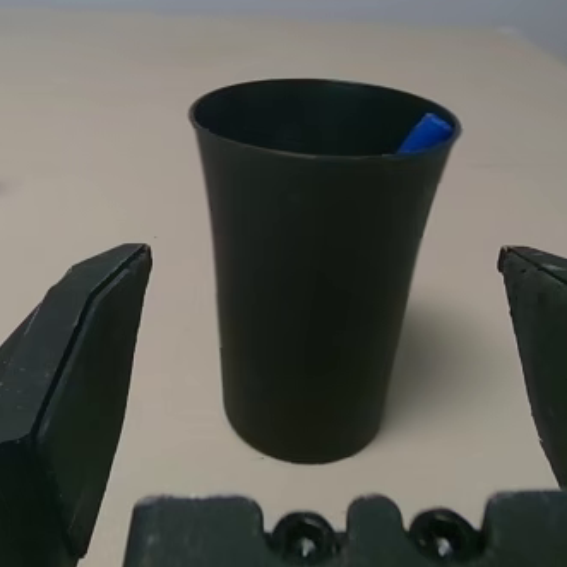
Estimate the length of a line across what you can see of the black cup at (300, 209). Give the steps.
True size ≈ 13.3 cm
Opposite edges: (239, 438), (335, 81)
Size in the image = √((335 - 239)² + (438 - 81)²) = 370 px
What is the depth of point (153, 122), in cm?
56.8
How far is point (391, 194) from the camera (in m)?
0.188
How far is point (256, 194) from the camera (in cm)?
19.0
